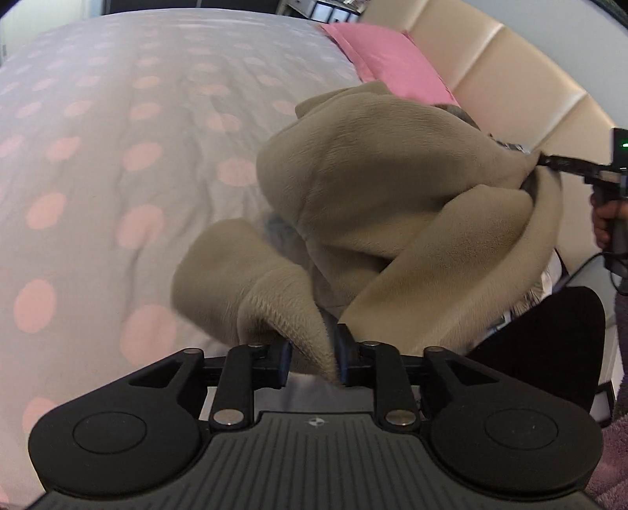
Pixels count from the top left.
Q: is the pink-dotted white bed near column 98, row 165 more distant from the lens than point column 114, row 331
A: yes
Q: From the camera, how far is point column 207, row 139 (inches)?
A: 18.4 in
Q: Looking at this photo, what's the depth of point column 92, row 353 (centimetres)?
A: 24.2 cm
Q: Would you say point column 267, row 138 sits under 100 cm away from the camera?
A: yes
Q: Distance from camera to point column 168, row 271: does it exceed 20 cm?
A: yes
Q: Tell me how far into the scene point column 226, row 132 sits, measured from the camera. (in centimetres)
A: 49.6 cm
